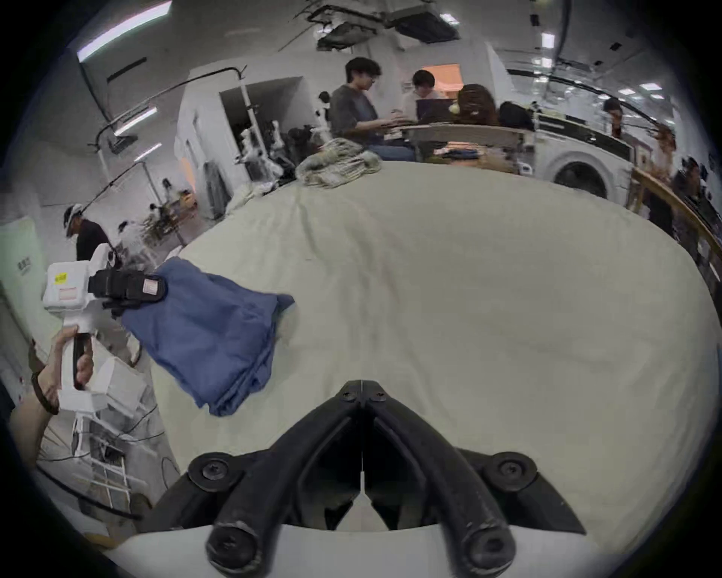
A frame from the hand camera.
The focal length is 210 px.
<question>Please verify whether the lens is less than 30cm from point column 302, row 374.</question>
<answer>Yes.</answer>
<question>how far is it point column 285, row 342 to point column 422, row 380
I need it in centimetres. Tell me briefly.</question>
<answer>About 16.0cm.</answer>
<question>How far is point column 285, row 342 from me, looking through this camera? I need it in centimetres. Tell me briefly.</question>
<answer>Close to 24.1cm.</answer>
